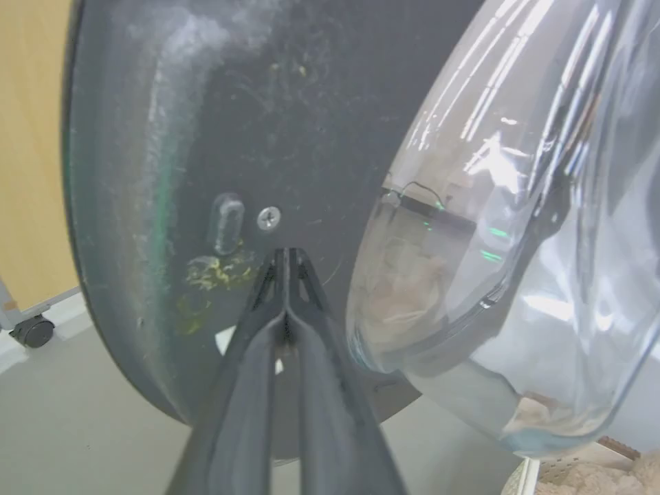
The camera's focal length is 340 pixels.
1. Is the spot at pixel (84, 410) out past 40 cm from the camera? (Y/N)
Y
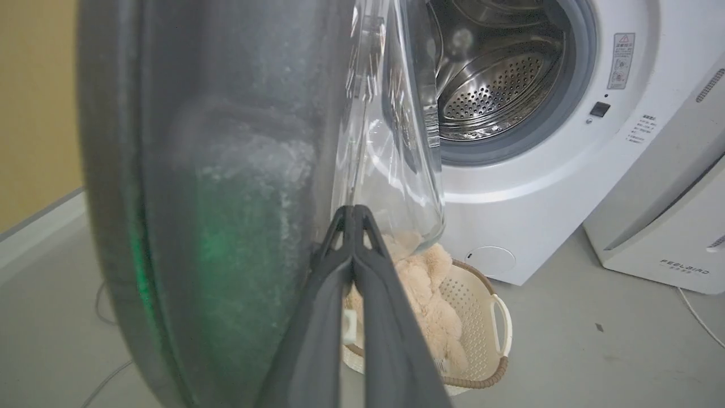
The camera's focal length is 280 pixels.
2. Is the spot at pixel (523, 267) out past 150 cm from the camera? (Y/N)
N
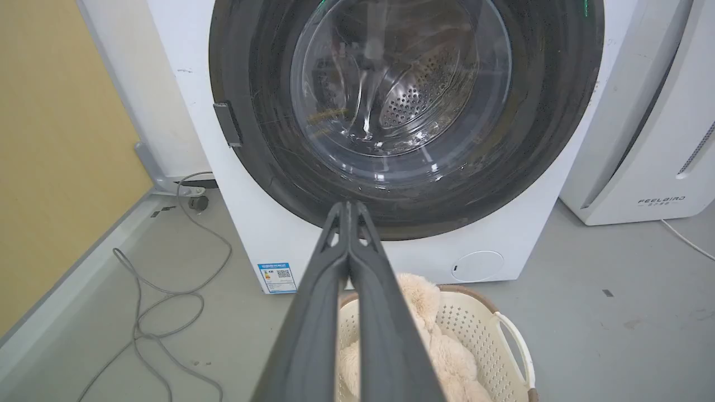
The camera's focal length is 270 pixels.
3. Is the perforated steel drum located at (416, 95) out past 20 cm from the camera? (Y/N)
Y
